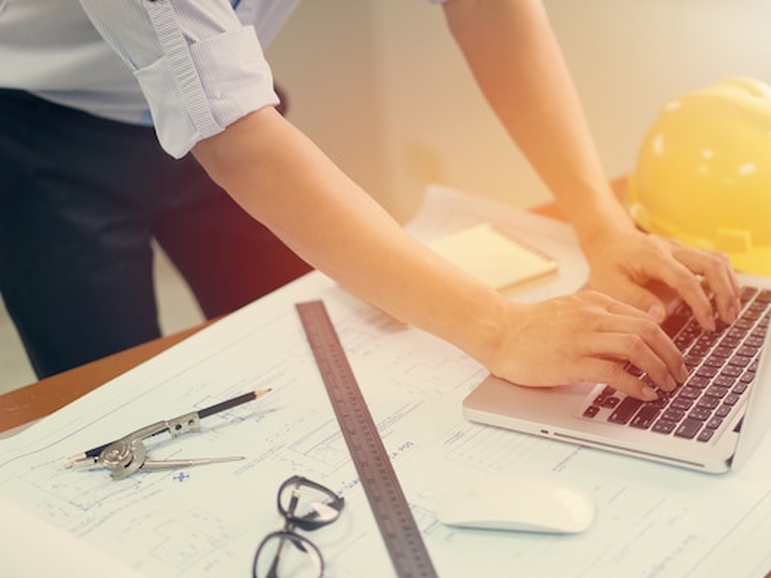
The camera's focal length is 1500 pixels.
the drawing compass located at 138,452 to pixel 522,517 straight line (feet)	1.1
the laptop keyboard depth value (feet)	4.2
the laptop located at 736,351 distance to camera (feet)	4.4
